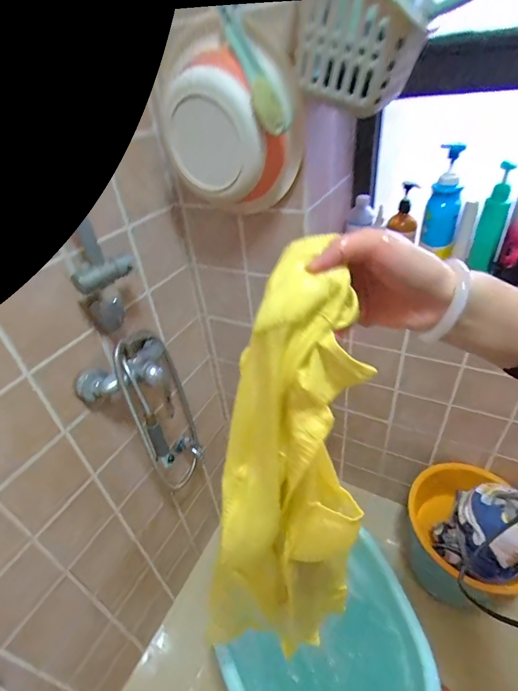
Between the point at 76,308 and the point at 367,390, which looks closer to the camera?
the point at 76,308

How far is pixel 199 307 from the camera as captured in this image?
0.985m

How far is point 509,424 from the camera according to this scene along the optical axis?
1005 mm

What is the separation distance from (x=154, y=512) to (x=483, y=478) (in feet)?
3.376

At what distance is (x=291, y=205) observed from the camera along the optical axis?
27.43 inches

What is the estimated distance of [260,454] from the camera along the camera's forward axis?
350 millimetres

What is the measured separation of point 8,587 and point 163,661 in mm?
714

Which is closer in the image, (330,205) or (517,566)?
(330,205)

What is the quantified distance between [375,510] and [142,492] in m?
0.986

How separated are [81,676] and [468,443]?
48.02 inches

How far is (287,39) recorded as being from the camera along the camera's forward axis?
19.94 inches

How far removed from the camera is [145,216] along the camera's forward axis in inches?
29.55

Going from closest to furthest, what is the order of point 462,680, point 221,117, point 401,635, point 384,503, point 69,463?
point 221,117
point 69,463
point 401,635
point 462,680
point 384,503

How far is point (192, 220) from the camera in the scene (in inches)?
32.50

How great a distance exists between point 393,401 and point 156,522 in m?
0.823

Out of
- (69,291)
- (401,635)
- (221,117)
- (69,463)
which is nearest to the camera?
(221,117)

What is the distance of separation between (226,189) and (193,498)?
95.8cm

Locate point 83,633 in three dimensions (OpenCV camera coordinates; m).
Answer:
(-0.422, 0.691, 0.858)

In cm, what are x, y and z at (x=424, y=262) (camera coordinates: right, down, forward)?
(11.8, -5.9, 25.4)

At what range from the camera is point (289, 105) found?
21.21 inches

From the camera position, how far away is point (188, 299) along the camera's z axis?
949 mm

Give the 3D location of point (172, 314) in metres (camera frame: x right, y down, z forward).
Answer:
(-0.225, -0.081, 0.925)

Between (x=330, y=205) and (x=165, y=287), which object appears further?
(x=165, y=287)
